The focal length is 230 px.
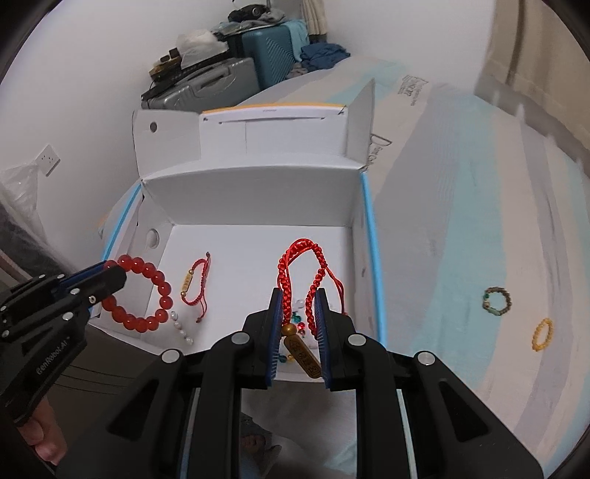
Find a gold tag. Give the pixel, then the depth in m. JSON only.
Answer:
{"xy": [302, 355], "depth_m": 0.109}

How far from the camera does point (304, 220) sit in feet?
1.161

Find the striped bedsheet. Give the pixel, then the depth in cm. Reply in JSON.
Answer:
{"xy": [460, 220], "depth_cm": 35.5}

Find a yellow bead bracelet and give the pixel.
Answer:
(542, 333)

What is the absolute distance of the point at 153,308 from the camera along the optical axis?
0.301m

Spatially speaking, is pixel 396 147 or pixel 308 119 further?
pixel 396 147

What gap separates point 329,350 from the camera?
74 mm

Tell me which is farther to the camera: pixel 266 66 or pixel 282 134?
pixel 266 66

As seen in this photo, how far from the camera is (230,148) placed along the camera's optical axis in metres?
0.478

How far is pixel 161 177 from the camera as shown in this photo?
28.4 cm

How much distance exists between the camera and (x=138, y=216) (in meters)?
0.287

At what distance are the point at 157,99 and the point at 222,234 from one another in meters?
0.620

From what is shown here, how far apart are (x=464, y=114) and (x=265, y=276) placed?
34.97 inches

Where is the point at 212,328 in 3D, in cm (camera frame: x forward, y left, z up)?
(28.3, 12.3, -12.4)

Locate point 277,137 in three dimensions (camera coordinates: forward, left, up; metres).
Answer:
(0.463, 0.053, 0.227)

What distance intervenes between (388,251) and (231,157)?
15.55 inches

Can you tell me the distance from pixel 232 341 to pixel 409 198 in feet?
1.335

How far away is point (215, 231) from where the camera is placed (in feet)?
1.215

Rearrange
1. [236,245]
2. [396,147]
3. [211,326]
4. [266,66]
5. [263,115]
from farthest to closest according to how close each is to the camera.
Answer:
[266,66] > [396,147] > [263,115] > [236,245] > [211,326]

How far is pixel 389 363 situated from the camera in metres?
0.062

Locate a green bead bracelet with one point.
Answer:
(497, 300)
